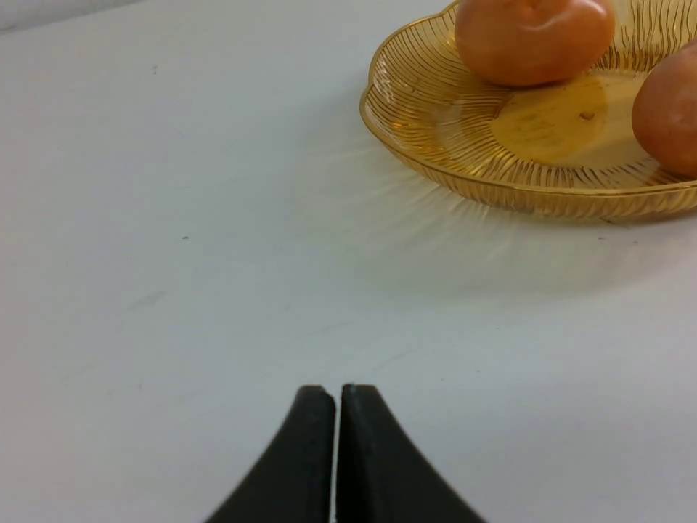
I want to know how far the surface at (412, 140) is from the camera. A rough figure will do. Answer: Estimated at 38 centimetres.
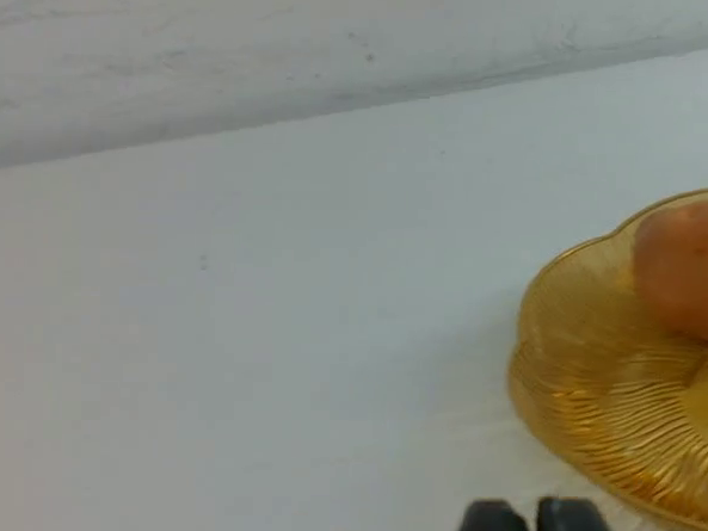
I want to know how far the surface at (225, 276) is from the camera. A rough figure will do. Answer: Estimated at 64 centimetres.
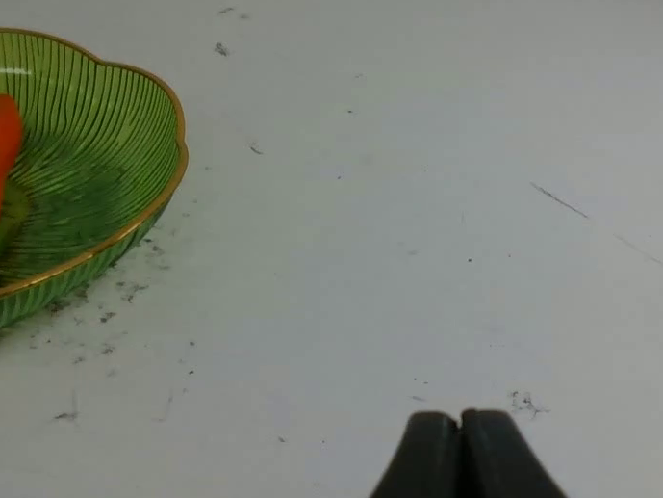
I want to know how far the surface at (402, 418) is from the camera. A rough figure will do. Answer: Estimated at 32 centimetres.
